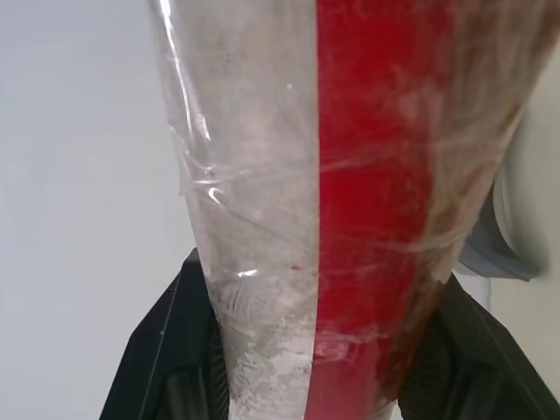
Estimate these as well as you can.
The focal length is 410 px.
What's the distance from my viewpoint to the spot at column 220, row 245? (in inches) about 2.4 in
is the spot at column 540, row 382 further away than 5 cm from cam yes
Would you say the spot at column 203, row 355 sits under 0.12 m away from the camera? yes
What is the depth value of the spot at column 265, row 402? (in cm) about 7.4 cm
